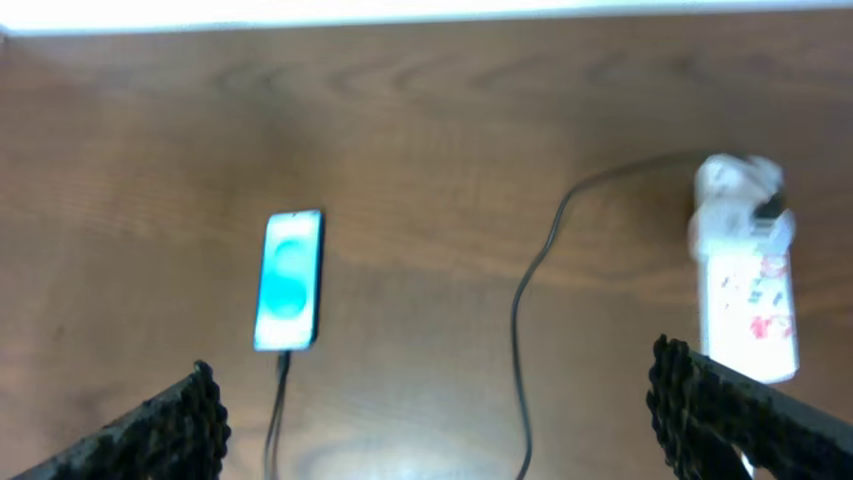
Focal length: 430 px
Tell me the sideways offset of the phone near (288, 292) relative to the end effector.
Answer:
Left 156mm
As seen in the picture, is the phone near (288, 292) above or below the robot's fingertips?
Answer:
Above
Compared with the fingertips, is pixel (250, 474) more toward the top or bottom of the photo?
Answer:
Bottom
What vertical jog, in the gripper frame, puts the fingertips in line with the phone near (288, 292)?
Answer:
Down 191mm
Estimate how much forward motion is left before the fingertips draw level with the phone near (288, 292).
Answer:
Around 352mm
